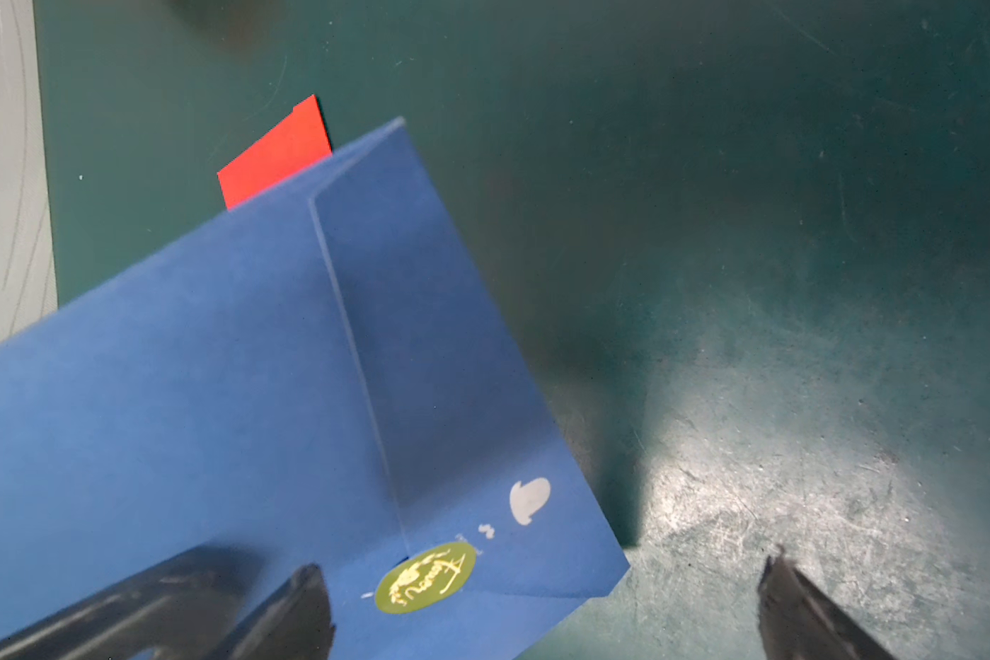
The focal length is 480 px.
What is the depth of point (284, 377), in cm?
8.7
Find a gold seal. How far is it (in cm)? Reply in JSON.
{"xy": [427, 579], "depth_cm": 14.1}
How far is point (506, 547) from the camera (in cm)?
15.6
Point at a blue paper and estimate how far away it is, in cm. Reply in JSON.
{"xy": [175, 421], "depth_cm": 8.0}
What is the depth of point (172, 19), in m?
0.36
